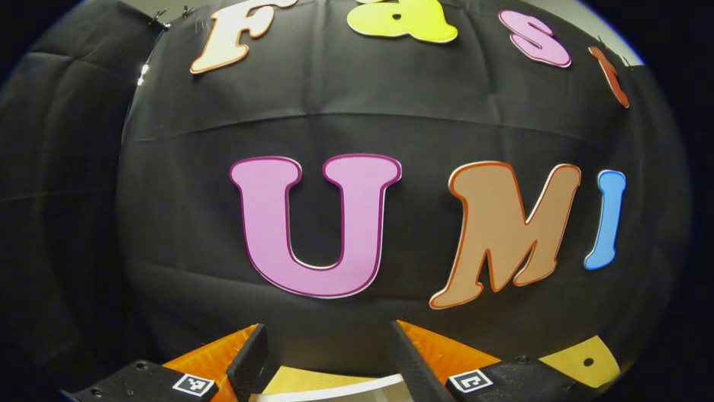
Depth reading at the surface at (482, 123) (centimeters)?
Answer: 35.9
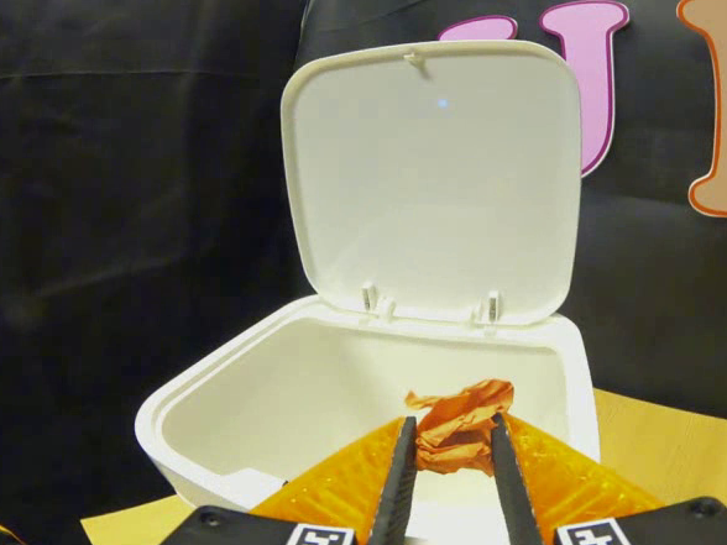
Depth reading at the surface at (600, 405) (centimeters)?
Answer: 48.1
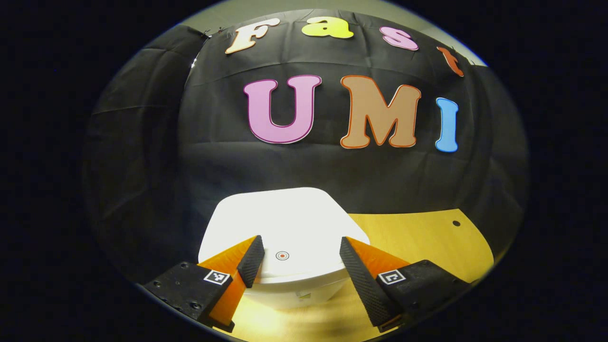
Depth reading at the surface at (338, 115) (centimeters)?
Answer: 47.9
